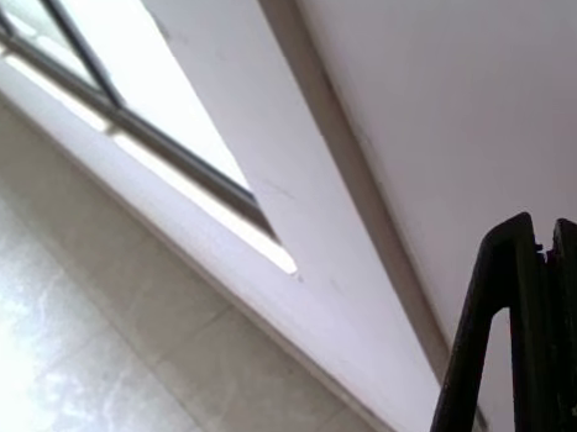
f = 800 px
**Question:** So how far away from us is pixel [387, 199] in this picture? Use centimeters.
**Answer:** Looks like 104.0 cm.

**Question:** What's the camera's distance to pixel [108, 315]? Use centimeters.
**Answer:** Roughly 260.7 cm.

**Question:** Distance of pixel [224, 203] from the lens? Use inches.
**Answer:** Close to 73.6 in.

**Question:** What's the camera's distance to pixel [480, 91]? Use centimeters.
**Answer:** Roughly 70.5 cm.

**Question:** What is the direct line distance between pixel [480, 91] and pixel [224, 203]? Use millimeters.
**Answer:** It comes to 1206 mm.

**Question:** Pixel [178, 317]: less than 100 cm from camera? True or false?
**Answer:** False.

